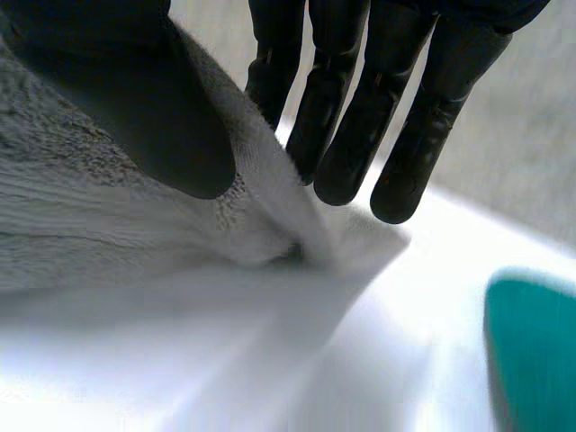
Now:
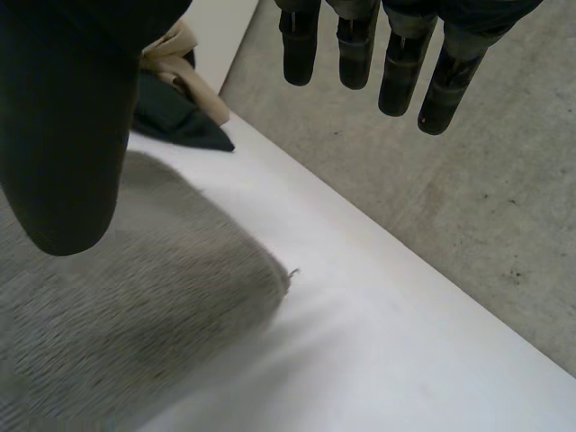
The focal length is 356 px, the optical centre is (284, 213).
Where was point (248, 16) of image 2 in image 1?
out of view
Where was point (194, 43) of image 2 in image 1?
out of view
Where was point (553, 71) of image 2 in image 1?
out of view
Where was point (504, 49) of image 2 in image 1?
out of view
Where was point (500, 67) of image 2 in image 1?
out of view
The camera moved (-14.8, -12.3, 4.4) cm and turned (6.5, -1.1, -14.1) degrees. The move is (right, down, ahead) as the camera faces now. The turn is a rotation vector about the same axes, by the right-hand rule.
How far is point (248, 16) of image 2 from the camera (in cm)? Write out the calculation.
Same point in image 1: out of view, so can't triangulate
Depth: about 85.6 cm
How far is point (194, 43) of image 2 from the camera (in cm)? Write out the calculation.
Same point in image 1: out of view, so can't triangulate
Depth: about 62.6 cm
